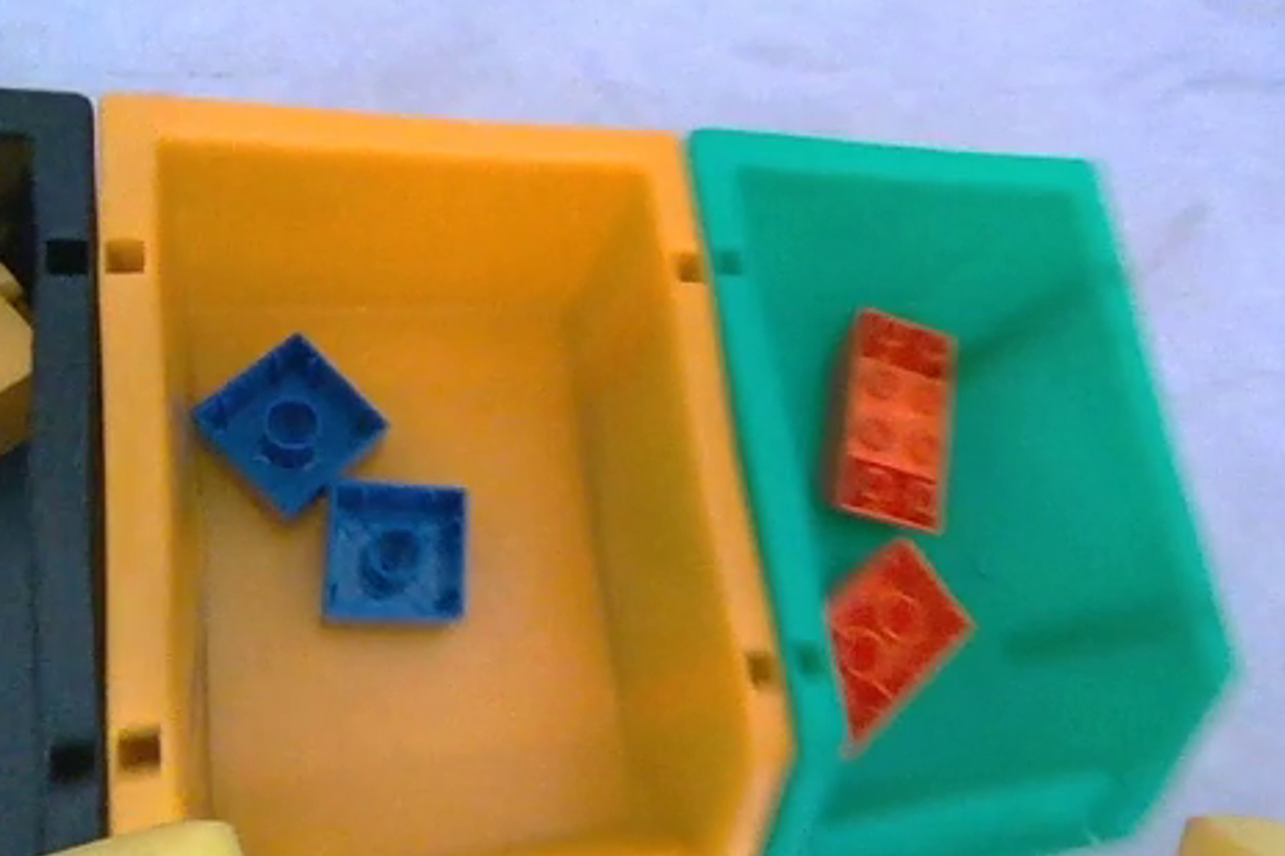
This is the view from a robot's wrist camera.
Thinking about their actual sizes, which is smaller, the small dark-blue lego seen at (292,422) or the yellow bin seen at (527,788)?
The small dark-blue lego.

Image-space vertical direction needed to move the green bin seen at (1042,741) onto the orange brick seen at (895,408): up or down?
Up.

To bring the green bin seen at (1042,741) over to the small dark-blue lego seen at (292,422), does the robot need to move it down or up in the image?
Up.

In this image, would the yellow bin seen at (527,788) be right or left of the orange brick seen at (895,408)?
Left.

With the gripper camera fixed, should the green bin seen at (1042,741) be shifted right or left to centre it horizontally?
Left.

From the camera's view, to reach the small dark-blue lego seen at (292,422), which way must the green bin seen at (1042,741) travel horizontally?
Left.

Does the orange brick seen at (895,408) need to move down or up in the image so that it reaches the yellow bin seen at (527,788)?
Down.

